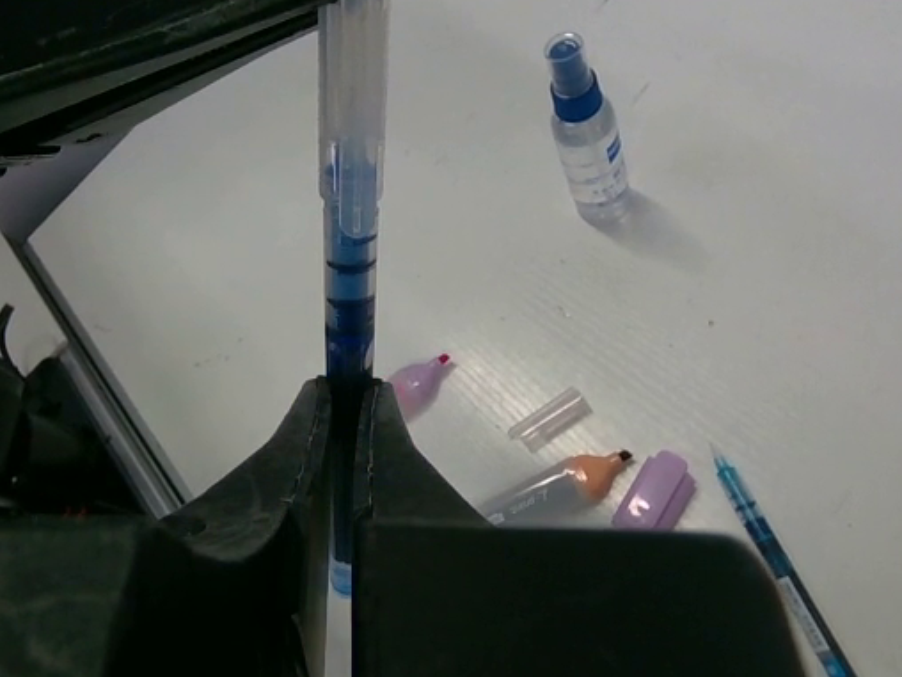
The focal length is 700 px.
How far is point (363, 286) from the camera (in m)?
0.13
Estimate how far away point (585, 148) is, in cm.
34.9
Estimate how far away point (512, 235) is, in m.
0.43
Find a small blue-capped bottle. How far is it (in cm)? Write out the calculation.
Location: (585, 128)
Endpoints: (555, 136), (615, 119)
Size in pixels = sqrt((615 - 555)**2 + (136 - 119)**2) = 62 px
True size ~ 3.0 cm
Depth = focal length * true size / size in pixels = 700 * 3.0 / 62 = 33.9 cm
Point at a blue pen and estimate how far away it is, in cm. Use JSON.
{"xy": [821, 642], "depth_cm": 28.6}
